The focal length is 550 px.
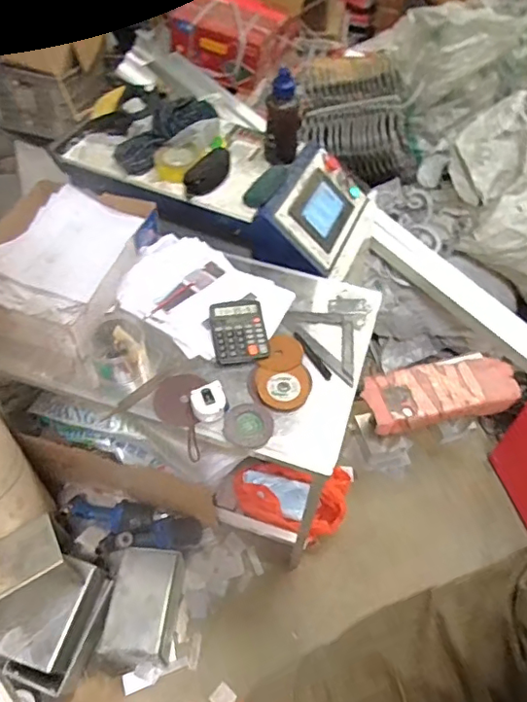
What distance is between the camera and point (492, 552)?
1.548 m

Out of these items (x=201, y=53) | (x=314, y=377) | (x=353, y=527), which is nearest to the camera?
(x=314, y=377)

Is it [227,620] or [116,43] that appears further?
[116,43]

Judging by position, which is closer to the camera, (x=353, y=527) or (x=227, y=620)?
(x=227, y=620)

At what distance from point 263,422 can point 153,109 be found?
881 millimetres

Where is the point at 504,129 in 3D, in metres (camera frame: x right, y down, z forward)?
(0.705, -0.648, 1.605)

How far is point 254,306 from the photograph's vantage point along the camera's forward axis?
3.962ft

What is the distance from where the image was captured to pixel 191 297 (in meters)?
1.243

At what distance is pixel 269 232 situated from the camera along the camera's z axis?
1314 mm

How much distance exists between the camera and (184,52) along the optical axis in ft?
6.657

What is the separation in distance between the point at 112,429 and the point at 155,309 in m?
0.381

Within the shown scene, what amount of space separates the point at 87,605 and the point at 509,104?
1752 mm

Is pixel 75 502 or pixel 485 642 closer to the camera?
pixel 485 642

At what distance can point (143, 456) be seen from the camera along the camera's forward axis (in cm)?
142.0

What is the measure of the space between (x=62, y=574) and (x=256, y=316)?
2.403 ft

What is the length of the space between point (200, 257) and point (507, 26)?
49.18 inches

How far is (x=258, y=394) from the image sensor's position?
109.7 cm

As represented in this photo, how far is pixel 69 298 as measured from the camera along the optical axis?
1.145 m

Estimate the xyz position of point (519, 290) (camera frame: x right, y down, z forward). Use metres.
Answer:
(0.822, -0.195, 1.758)

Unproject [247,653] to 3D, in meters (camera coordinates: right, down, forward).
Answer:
(-0.040, 0.755, 1.366)

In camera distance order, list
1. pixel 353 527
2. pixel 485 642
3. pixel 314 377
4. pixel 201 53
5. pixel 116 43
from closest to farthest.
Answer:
pixel 485 642
pixel 314 377
pixel 353 527
pixel 201 53
pixel 116 43

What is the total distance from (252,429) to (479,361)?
31.79 inches

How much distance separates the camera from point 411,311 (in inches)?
70.40
